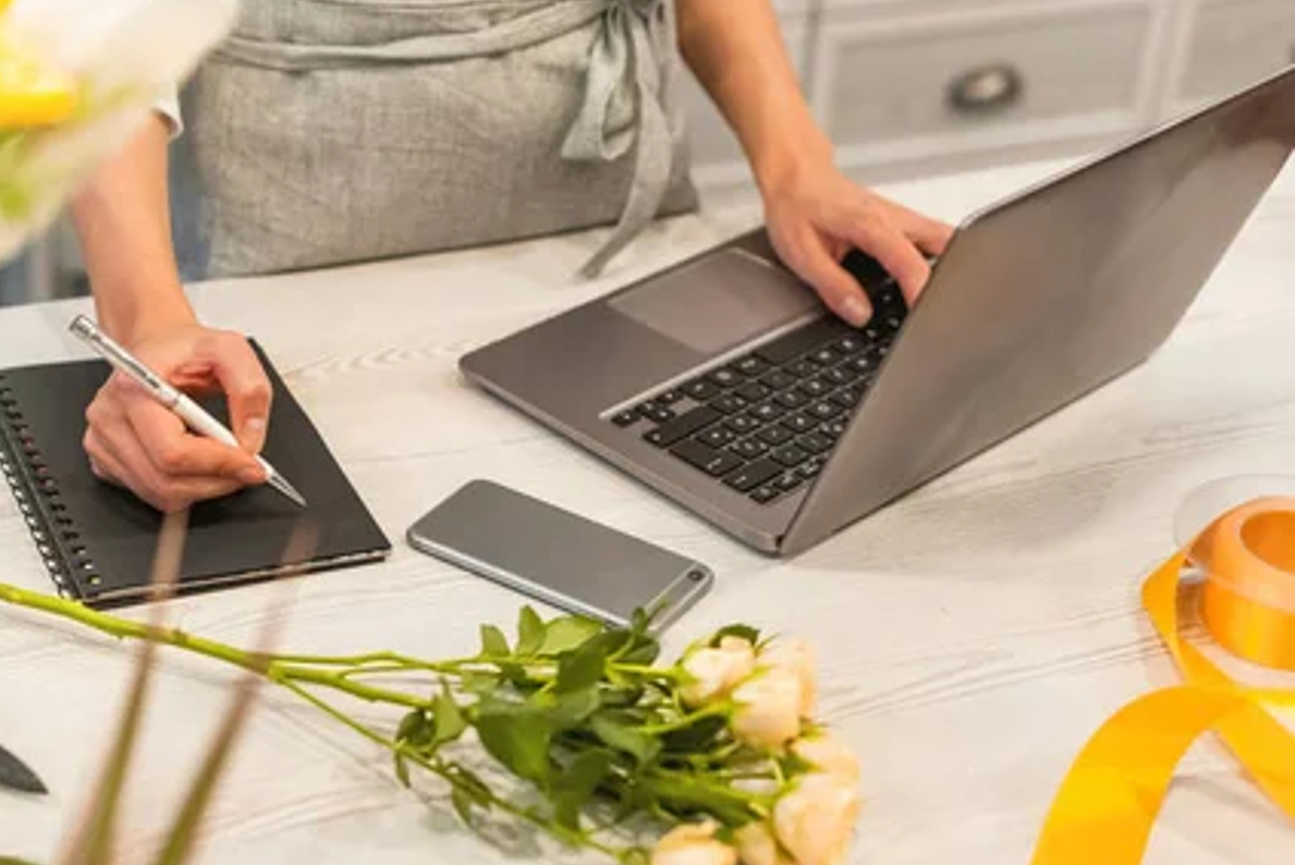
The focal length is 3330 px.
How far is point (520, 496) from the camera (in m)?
1.483
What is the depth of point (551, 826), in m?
1.274
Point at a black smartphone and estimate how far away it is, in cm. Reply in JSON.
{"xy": [560, 557], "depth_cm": 144.1}
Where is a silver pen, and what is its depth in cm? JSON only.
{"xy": [172, 398], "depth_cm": 145.5}
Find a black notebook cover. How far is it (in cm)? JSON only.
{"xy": [129, 527], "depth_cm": 144.7}
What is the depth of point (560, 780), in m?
1.273
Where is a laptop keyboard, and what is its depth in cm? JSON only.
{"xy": [771, 404], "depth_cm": 155.5}
